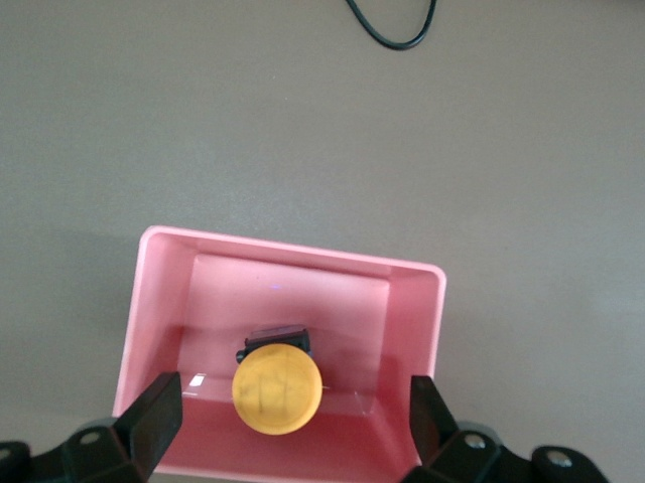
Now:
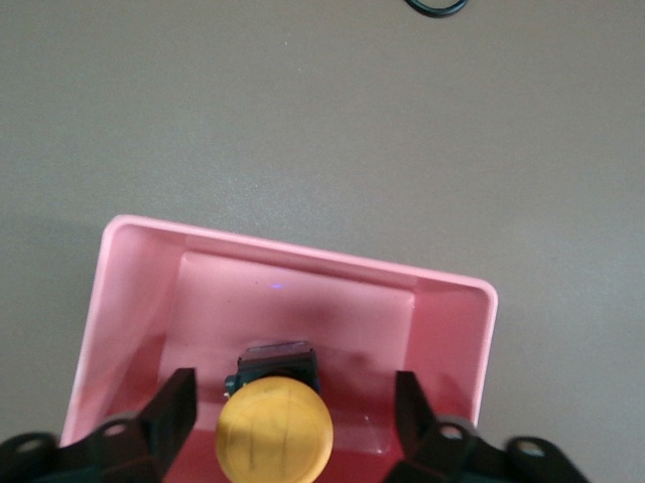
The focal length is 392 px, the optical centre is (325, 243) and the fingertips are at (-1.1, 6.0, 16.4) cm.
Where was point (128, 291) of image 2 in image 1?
[158, 287]
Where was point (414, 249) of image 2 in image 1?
[388, 243]
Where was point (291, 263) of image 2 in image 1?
[286, 259]
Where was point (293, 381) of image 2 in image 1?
[290, 346]
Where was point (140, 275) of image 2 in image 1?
[166, 275]
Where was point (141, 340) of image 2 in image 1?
[166, 329]
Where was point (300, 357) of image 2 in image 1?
[296, 335]
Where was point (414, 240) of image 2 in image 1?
[388, 237]
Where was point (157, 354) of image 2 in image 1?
[178, 340]
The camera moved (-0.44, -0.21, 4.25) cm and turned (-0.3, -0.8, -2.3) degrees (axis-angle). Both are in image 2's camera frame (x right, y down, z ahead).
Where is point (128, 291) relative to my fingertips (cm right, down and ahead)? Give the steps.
Match in image 1: (158, 287)
Lens distortion: small
Without the rotation = (158, 287) rotated by (0.3, 0.8, 2.3) degrees = (163, 278)
Shift in x = 163 − 128 = 35 px
Pixels from centre = 163 − 325 = -162 px
Depth = (focal length × move right − pixels from centre × move ahead) / shift = (392 × (-0.44) − (-162) × 4.25) / 35 = (-172.48 − (-688.5)) / 35 = 516.02 / 35 = 14.7 cm
Right of the camera = (x − centre x) × depth / focal length = (128 − 325) × 14.7 / 392 = -7.4 cm
Down from the camera = (y − centre y) × depth / focal length = (291 − 243) × 14.7 / 392 = 1.8 cm
From the fingertips = (right, down, depth) − fingertips = (-7.4, 1.8, 14.7) − (-1.1, 6.0, 16.4) = (-6.3, -4.2, -1.7) cm
Is that point where the fingertips would close? no
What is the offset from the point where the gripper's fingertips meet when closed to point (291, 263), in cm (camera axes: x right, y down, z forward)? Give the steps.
Match in image 1: (286, 259)
Lens distortion: small
Without the rotation = (286, 259) rotated by (0.3, 0.8, 2.3) degrees = (291, 255)
Shift in y = 255 − 263 = -8 px, too small to triangulate
Depth ≈ 19.0 cm
Right of the camera = (x − centre x) × depth / focal length = (291 − 325) × 19.0 / 392 = -1.6 cm
Down from the camera = (y − centre y) × depth / focal length = (263 − 243) × 19.0 / 392 = 1.0 cm
From the fingertips = (right, down, depth) − fingertips = (-1.6, 1.0, 19.0) − (-1.1, 6.0, 16.4) = (-0.5, -5.0, 2.6) cm
Is that point where the fingertips would close? no
